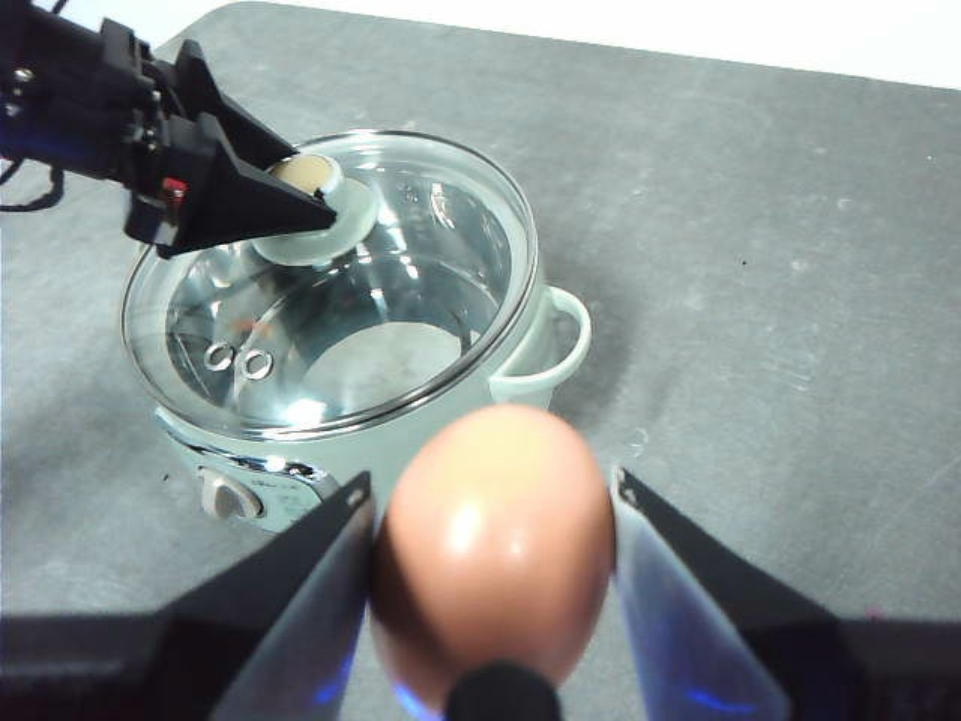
What's the grasp width for the knob seen at x=225, y=496? (in cm) Answer: 3.3
Which is the more faraway one, the knob seen at x=225, y=496 or the egg seen at x=496, y=544? Answer: knob
i need the depth for the lid seen at x=448, y=233
(in cm) Answer: 46.9
